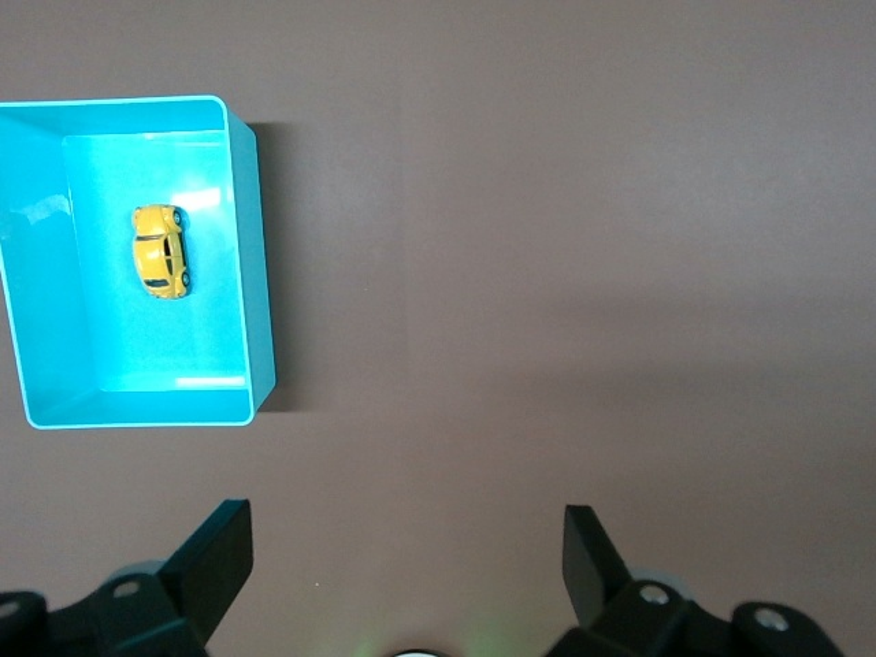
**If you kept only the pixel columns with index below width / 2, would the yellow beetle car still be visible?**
yes

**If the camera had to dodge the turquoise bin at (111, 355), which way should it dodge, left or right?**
right

